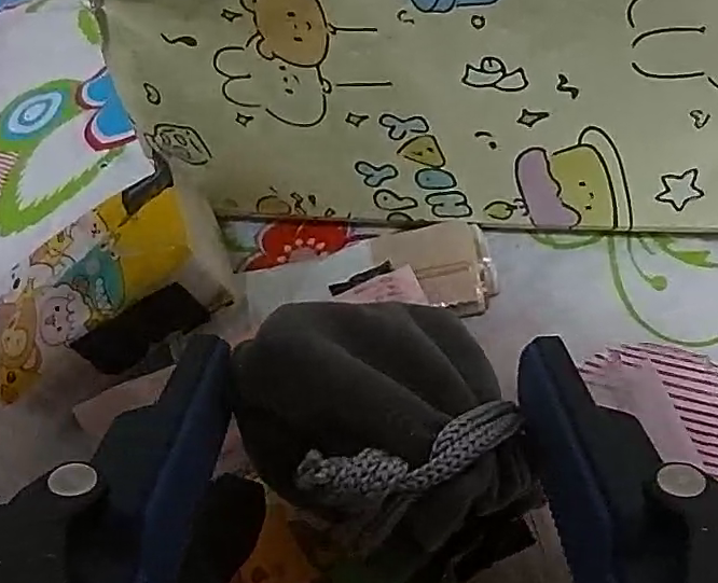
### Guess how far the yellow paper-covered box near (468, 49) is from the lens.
Close to 14 centimetres.

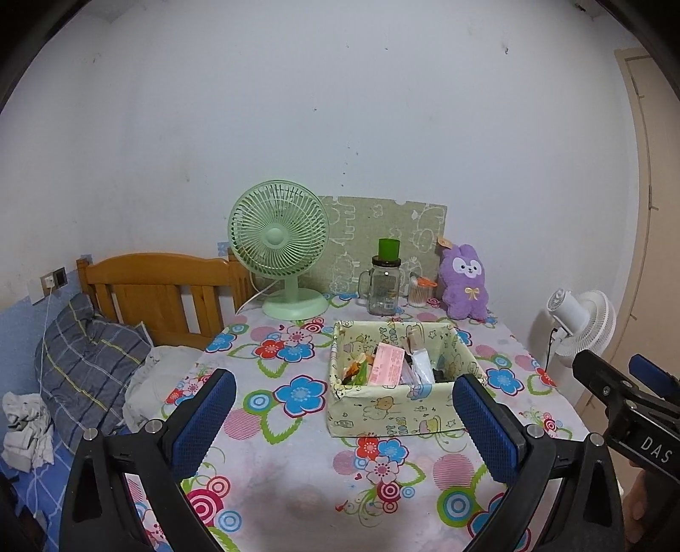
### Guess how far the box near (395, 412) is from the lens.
Close to 28 centimetres.

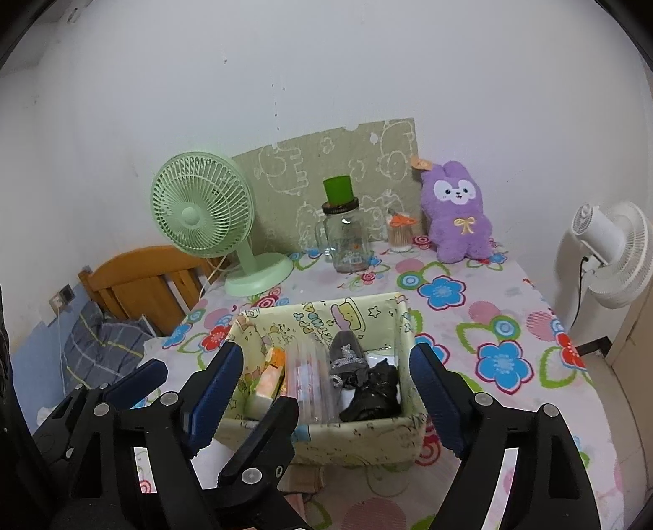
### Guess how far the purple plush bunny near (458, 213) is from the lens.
Close to 44 centimetres.

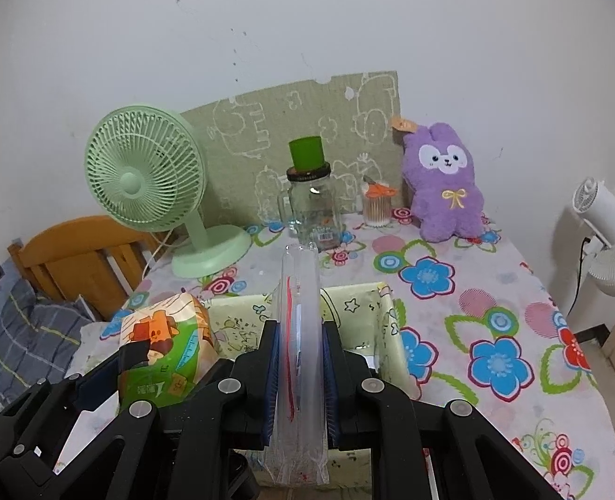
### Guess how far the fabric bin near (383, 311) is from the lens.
Close to 22 centimetres.

